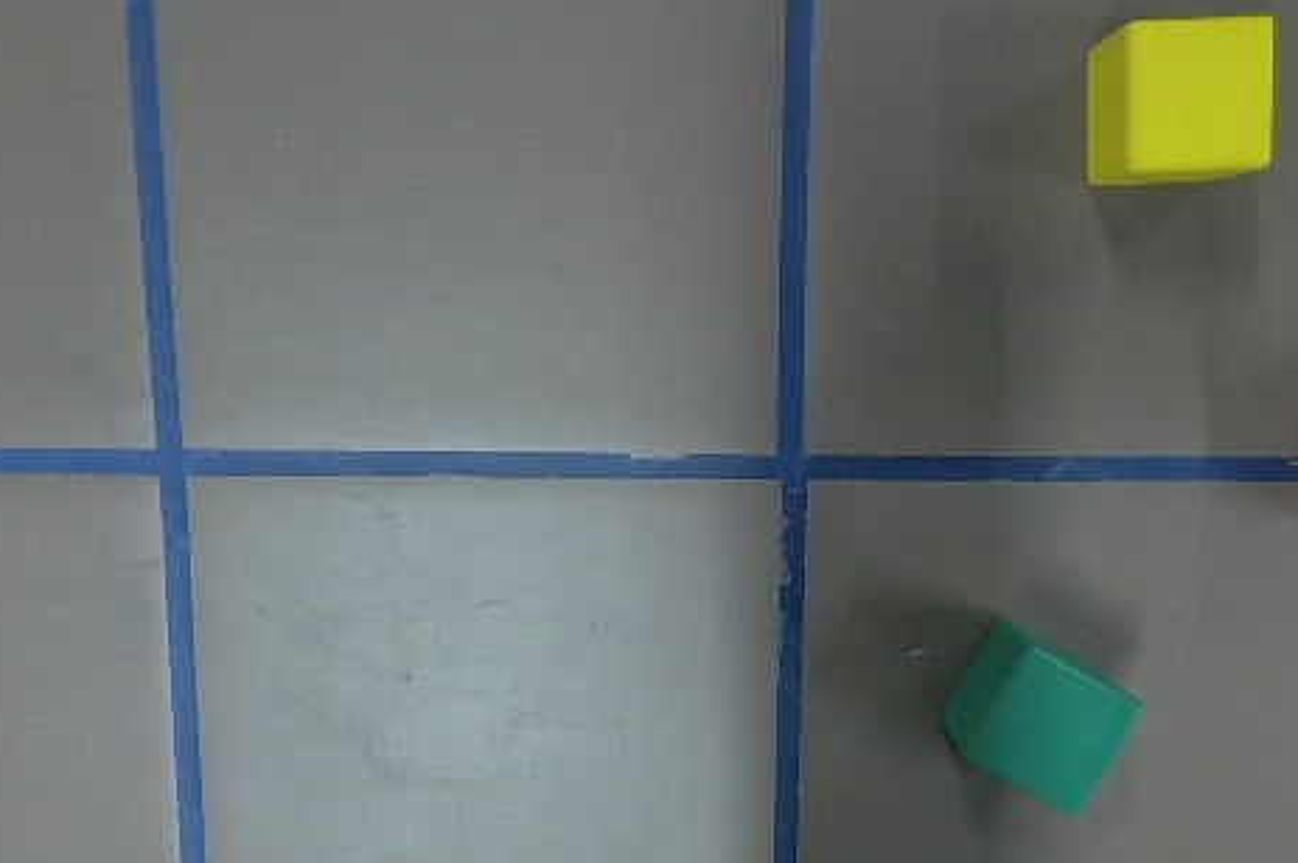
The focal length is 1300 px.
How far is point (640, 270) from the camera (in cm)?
49.1
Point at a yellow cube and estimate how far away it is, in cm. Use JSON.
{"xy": [1181, 85], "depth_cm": 43.4}
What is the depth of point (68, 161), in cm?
48.0
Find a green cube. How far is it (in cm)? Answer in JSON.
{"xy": [1030, 715], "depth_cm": 46.8}
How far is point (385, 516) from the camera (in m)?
0.51
